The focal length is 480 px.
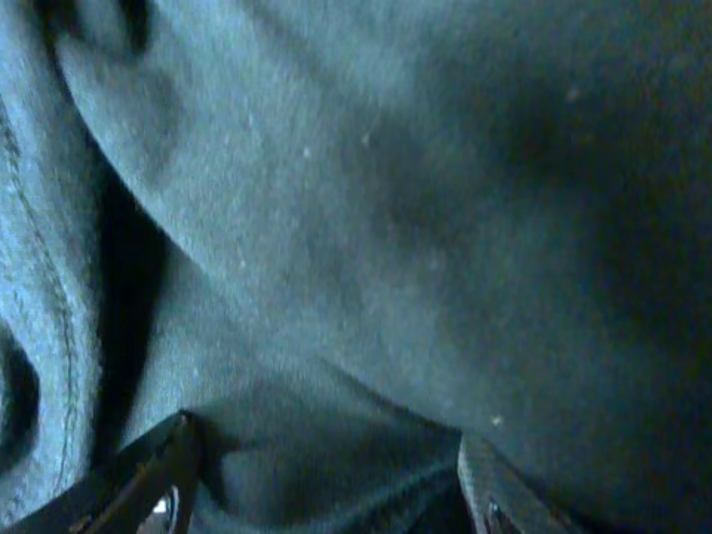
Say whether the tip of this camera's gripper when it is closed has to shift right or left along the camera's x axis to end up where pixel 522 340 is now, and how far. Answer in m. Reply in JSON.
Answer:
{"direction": "right", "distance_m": 0.031}

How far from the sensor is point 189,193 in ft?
0.296

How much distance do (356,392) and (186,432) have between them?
1.32 inches

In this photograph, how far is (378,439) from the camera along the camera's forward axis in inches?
3.61

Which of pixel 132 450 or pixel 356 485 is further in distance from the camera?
pixel 356 485

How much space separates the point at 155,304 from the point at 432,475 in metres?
0.068

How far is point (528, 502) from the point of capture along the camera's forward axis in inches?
2.73

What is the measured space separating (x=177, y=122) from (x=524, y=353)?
0.245ft

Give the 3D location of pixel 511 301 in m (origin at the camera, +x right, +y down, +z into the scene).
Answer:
(0.024, 0.005, 0.077)

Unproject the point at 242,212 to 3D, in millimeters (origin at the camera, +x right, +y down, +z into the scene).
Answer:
(-21, -10, 87)

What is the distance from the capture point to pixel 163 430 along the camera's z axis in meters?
0.081

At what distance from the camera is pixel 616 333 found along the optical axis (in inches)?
2.91

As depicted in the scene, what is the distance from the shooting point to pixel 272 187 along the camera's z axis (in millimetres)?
85

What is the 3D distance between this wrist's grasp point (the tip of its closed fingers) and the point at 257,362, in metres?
0.021

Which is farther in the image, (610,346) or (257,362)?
(257,362)

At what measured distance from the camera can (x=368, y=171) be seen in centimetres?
7.9

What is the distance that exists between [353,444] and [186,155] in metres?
0.064

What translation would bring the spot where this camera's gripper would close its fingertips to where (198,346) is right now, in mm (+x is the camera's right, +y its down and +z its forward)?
(-28, -18, 4)

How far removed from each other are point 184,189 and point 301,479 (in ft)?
0.200

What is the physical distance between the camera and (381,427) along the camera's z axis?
0.301 feet

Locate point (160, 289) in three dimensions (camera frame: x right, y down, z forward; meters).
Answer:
(-0.043, 0.005, 0.104)

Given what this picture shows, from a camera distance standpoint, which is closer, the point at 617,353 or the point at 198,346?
the point at 617,353

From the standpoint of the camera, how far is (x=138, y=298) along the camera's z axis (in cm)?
10.5
